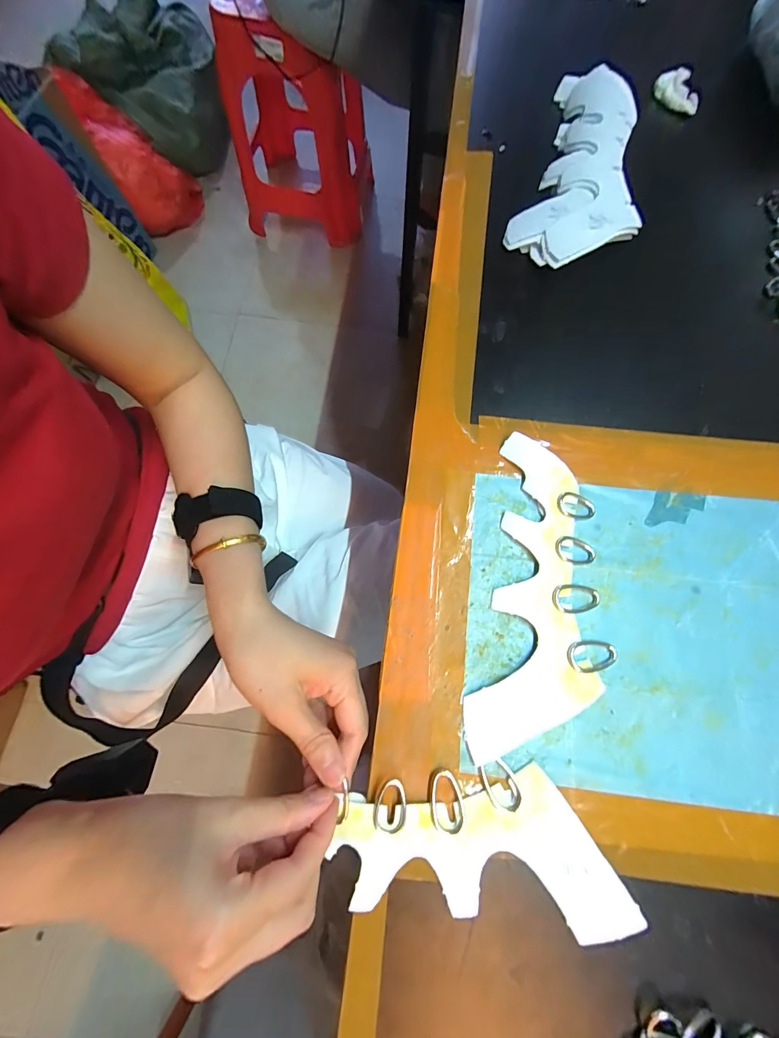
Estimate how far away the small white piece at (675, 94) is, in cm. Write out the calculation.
Edges: (683, 66), (683, 116)
Physical size ≈ 5.5 cm
Size in the image = 116 - 66 = 50 px
Focal length ≈ 370 px
Depth = focal length * physical size / size in the image = 370 * 5.5 / 50 = 40.7 cm
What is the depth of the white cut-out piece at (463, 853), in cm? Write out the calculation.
Edges: (326, 857), (634, 901)
Physical size ≈ 18.5 cm
Size in the image = sqrt((634 - 326)^2 + (901 - 857)^2) = 311 px
Depth = focal length * physical size / size in the image = 370 * 18.5 / 311 = 22.0 cm
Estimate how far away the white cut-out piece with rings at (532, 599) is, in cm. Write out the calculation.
Edges: (541, 442), (490, 764)
Physical size ≈ 22.8 cm
Size in the image = sqrt((541 - 490)^2 + (764 - 442)^2) = 326 px
Depth = focal length * physical size / size in the image = 370 * 22.8 / 326 = 25.9 cm
